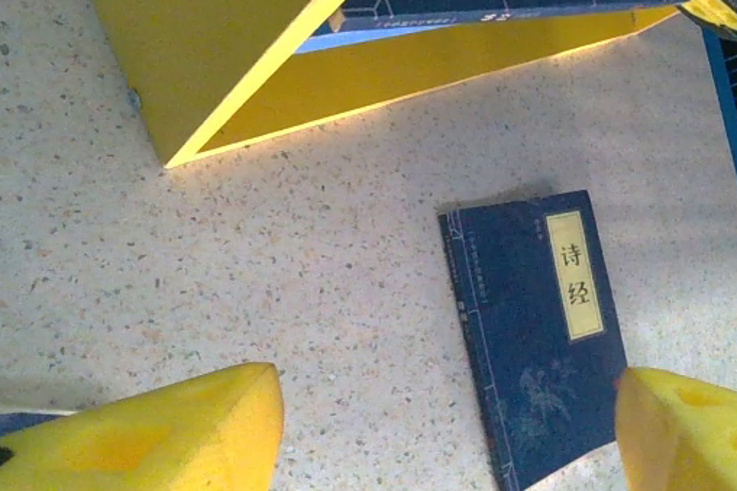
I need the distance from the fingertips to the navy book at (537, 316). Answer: 0.315 m
